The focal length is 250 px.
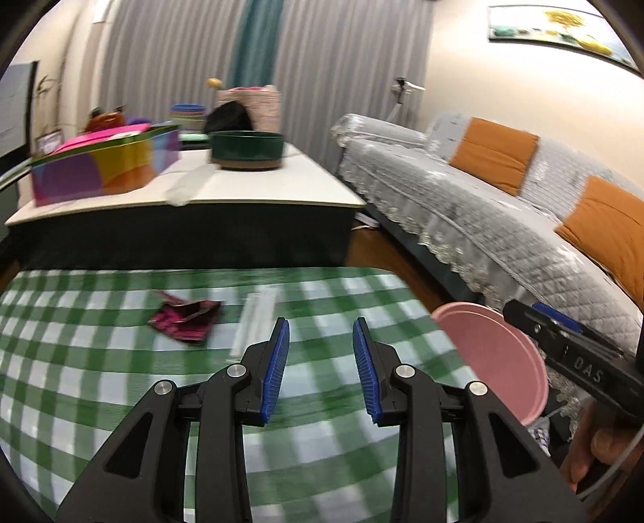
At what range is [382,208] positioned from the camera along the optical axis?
1.166m

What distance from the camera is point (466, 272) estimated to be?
0.696 meters

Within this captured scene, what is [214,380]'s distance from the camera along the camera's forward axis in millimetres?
70

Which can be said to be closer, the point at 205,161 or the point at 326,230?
the point at 326,230

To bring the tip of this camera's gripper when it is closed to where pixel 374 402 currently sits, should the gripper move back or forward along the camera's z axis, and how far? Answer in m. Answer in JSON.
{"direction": "back", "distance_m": 0.061}

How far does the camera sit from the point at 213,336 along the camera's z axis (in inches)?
8.66

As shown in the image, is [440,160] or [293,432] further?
[440,160]

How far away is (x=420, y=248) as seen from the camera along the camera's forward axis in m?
0.933

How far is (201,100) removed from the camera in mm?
1478

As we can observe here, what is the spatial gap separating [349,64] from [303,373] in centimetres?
232.5

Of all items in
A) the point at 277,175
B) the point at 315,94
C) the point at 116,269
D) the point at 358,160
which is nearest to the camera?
the point at 116,269

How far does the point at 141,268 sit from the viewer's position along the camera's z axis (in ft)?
0.860

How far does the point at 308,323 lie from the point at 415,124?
2.440m

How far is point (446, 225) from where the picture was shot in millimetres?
780

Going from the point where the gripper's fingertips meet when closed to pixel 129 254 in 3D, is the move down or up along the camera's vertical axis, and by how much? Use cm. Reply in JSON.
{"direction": "up", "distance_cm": 4.5}

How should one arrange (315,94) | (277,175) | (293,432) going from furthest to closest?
(315,94) → (277,175) → (293,432)

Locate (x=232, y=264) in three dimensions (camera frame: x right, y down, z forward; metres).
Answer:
(-0.115, 0.003, 0.302)

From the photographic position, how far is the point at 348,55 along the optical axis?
1580 millimetres

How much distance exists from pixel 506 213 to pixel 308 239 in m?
0.606

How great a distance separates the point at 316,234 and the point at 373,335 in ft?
0.469

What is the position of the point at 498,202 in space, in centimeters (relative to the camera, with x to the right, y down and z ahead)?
(54.8, -18.6, 61.3)

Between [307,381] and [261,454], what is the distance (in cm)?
7.9

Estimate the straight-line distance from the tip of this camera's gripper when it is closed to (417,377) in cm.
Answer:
6.6

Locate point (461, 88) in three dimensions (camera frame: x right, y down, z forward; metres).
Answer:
(1.107, -1.386, 1.371)

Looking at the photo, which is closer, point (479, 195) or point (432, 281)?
point (479, 195)

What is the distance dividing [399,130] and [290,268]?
5.661 ft

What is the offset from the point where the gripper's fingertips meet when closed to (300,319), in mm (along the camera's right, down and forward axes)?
(-23, 27, 132)
